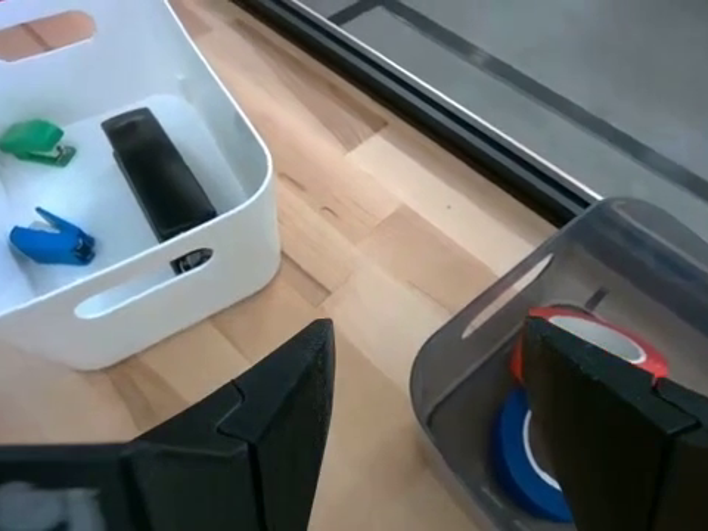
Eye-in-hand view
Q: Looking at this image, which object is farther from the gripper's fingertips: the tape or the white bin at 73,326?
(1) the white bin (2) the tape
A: 1
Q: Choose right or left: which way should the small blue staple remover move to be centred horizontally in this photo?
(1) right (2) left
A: 1
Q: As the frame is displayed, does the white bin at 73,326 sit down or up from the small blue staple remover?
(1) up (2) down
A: 2
